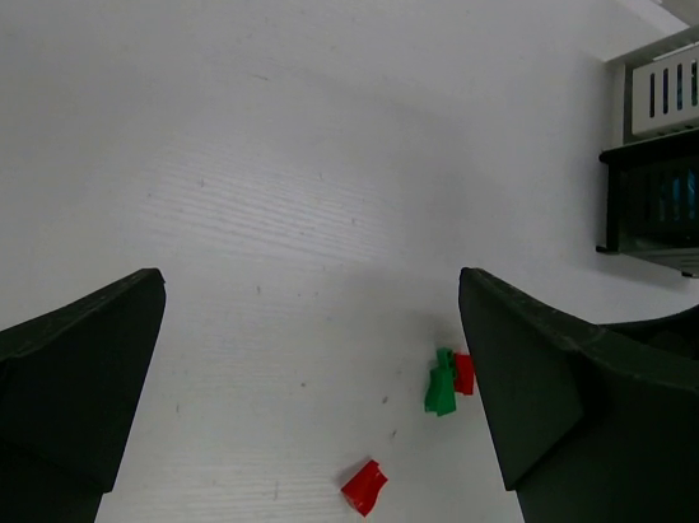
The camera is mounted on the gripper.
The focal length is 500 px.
How far must I translate sideways so my jaws align with the small red lego @ (362,491)?
Answer:
Right 3.0 centimeters.
depth from camera for the small red lego @ (362,491)
Answer:
34.7 centimeters.
